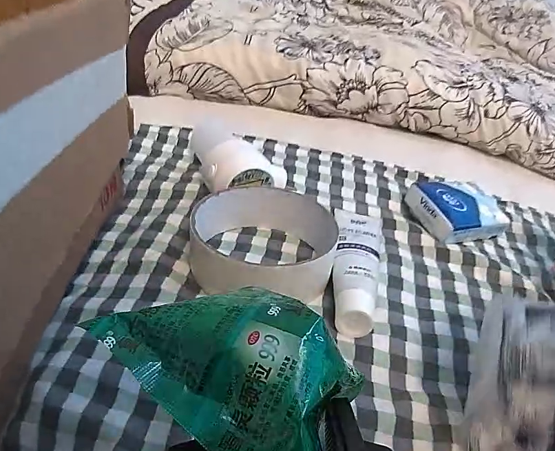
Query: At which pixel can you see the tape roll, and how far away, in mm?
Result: column 263, row 242, 262 mm
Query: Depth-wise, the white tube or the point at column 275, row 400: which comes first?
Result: the point at column 275, row 400
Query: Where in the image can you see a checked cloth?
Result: column 432, row 314
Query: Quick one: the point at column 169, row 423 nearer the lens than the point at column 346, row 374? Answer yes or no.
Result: no
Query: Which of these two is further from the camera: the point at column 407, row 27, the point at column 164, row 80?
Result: the point at column 407, row 27
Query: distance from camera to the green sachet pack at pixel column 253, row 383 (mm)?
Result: 88 mm
